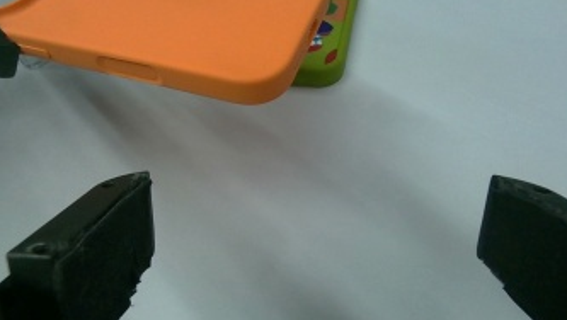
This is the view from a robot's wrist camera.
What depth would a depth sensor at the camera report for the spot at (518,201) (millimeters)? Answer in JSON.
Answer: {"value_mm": 81}
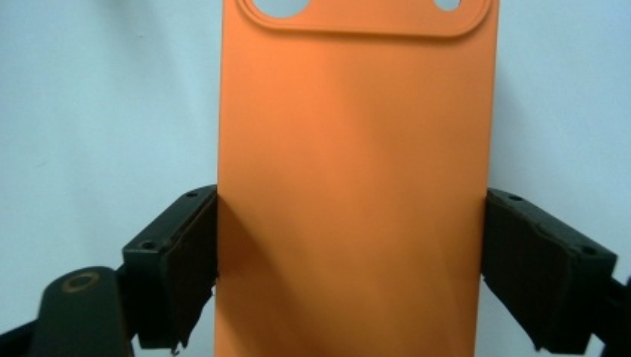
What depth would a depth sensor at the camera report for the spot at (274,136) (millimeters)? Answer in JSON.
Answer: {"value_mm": 78}
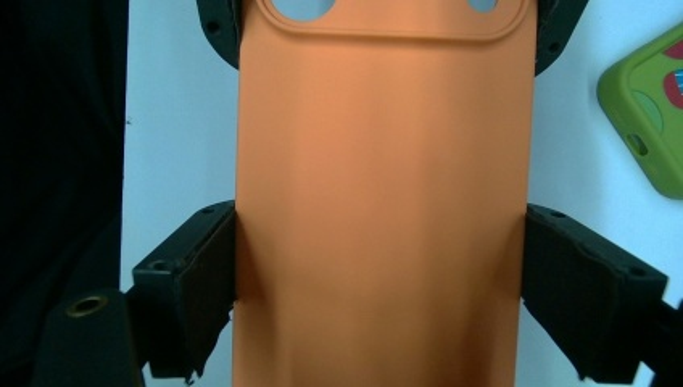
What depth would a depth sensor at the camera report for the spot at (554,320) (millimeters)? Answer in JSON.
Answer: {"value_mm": 70}
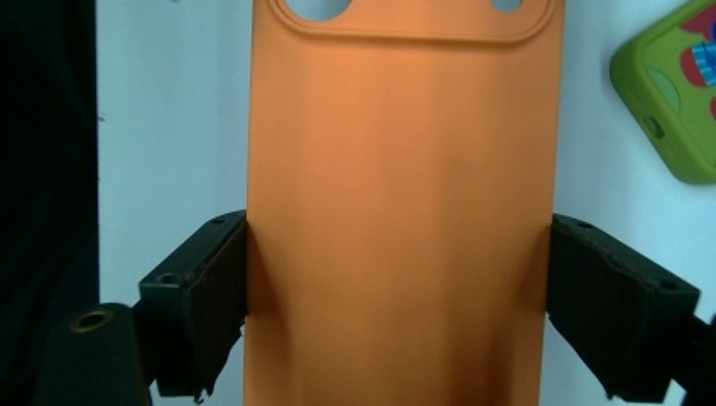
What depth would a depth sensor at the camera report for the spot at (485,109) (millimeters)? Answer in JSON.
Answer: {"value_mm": 78}
